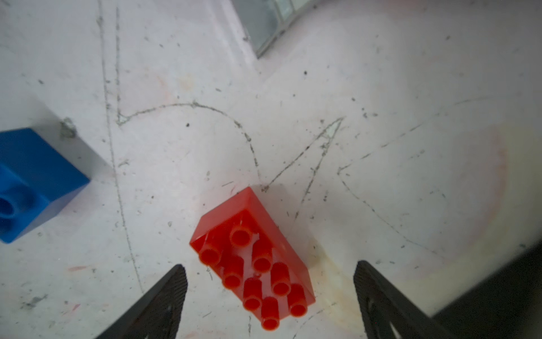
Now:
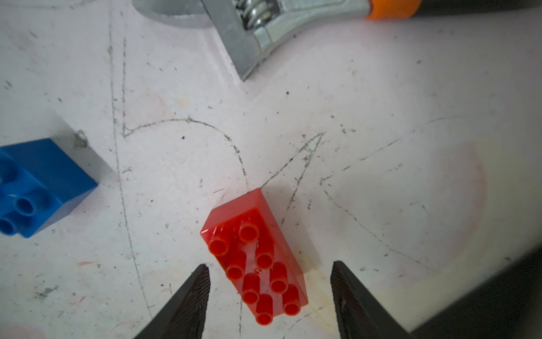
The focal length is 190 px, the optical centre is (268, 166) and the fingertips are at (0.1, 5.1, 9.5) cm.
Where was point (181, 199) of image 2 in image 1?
[186, 194]
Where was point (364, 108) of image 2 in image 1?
[387, 90]
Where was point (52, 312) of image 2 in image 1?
[42, 322]
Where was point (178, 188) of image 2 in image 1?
[183, 182]
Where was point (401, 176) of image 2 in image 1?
[422, 163]
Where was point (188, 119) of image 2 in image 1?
[194, 104]
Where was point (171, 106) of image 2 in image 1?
[174, 88]
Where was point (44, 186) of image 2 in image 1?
[26, 184]
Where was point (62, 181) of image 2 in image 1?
[48, 177]
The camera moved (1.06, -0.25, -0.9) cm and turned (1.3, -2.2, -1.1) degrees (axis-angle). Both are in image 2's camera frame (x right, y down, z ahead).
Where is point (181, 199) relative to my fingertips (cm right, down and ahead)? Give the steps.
Match in image 1: (186, 194)
Lens distortion: small
Corrected for the turn = (186, 194) rotated by (-1.3, 2.2, 1.1) degrees = (194, 196)
Disparity in x = 194 - 181 = 13 px
Pixels from centre = 194 - 268 = -74 px
Depth = (focal length * move right - pixels from centre * move ahead) / disparity = (190 * 1.06 - (-74) * (-0.9)) / 13 = (201.4 - 66.6) / 13 = 134.8 / 13 = 10.4 cm
Right of the camera = (x - centre x) * depth / focal length = (181 - 268) * 10.4 / 190 = -4.8 cm
Down from the camera = (y - centre y) * depth / focal length = (199 - 166) * 10.4 / 190 = 1.8 cm
Offset = (right, down, depth) - fingertips = (-4.8, 1.8, 10.4) - (0.1, 5.1, 9.5) = (-4.9, -3.3, 0.9) cm
Between the fingers? no
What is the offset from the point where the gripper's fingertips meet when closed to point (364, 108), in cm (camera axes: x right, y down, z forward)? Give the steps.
Match in image 1: (387, 90)
Lens distortion: small
Corrected for the turn = (387, 90) rotated by (-1.3, 2.2, 1.1) degrees = (398, 95)
Disparity in x = 398 - 364 = 34 px
Pixels from centre = 398 - 268 = 130 px
Depth = (focal length * move right - pixels from centre * move ahead) / disparity = (190 * 1.06 - 130 * (-0.9)) / 34 = (201.4 - (-117)) / 34 = 318.4 / 34 = 9.4 cm
Right of the camera ≈ 4.7 cm
Down from the camera ≈ -2.6 cm
Offset = (right, down, depth) - fingertips = (4.7, -2.6, 9.4) - (0.1, 5.1, 9.5) = (4.6, -7.7, -0.1) cm
Between the fingers? no
